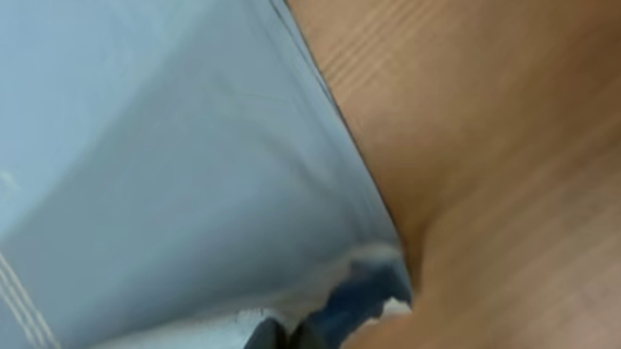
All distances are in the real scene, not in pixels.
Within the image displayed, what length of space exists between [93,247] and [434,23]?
230mm

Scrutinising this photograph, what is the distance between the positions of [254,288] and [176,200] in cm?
6.5

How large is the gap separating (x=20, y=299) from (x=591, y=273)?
0.336 m

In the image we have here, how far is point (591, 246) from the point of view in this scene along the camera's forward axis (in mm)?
221

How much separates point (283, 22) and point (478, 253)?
14.2 cm

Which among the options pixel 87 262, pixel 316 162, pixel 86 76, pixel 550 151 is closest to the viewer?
pixel 550 151

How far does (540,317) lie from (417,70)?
0.419ft

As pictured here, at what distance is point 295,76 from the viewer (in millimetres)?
238

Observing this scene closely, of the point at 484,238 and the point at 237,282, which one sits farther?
the point at 237,282

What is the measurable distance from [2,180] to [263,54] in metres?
0.194

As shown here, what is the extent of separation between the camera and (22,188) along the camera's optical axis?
300 mm

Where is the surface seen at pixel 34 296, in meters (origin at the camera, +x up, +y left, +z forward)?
(-0.081, 0.183, 0.319)

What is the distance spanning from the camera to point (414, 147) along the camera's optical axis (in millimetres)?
231

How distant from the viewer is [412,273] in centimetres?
24.6

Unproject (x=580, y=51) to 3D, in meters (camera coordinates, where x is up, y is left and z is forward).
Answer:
(0.050, -0.109, 0.205)

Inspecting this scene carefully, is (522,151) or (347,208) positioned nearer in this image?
(522,151)

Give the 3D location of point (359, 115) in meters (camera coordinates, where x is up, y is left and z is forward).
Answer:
(0.028, -0.023, 0.234)

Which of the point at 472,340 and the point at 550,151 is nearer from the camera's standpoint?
the point at 550,151

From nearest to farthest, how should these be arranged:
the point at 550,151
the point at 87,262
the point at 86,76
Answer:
the point at 550,151
the point at 86,76
the point at 87,262

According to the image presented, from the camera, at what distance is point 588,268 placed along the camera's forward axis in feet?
0.734

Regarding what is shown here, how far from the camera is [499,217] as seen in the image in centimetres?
22.8

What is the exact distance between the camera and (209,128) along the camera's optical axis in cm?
25.6

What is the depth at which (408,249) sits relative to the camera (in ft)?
0.798
